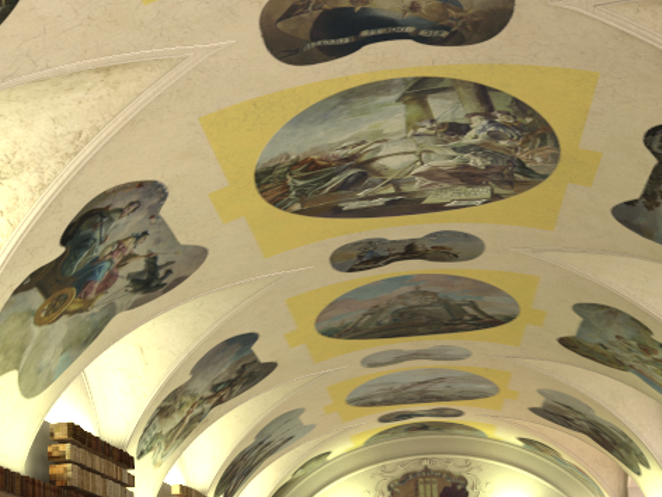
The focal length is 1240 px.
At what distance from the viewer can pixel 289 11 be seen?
1205 centimetres

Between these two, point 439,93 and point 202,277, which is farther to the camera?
point 202,277

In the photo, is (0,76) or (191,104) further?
(191,104)

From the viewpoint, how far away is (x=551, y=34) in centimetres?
1271

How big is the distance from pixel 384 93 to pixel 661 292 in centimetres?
796

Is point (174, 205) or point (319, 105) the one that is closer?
point (319, 105)

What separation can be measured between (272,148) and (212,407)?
10.7 meters

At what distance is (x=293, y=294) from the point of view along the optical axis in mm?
20899

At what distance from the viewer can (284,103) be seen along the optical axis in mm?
13908

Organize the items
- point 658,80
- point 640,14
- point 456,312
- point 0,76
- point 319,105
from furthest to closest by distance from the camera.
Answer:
1. point 456,312
2. point 319,105
3. point 658,80
4. point 640,14
5. point 0,76

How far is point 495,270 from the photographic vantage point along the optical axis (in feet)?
68.4

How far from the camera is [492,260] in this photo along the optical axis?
20319 millimetres

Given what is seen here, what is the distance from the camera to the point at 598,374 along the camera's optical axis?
2730 centimetres

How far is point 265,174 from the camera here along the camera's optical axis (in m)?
15.7

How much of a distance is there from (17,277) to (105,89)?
9.56ft

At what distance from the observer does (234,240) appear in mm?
17479

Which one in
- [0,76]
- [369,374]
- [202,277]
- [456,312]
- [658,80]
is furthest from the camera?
[369,374]

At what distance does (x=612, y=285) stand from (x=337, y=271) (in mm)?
4350

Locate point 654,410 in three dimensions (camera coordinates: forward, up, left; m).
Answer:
(27.96, -3.61, -7.14)

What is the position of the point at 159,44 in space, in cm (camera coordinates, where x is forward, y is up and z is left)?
(1187, 191, 162)

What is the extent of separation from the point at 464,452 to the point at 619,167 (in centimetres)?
2386

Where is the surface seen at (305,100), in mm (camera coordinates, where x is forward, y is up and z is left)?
(13966, 1617, 296)

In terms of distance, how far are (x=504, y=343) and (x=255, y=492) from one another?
42.6 ft
